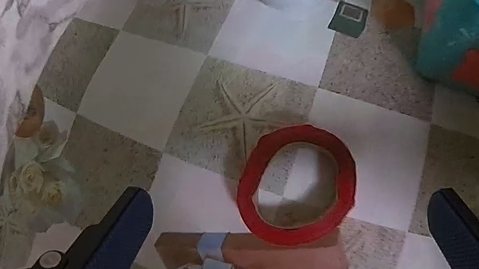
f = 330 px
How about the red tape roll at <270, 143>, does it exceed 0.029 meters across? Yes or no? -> yes
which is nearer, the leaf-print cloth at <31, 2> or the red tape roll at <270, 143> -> the red tape roll
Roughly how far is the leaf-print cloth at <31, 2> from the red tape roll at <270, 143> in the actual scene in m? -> 0.24 meters
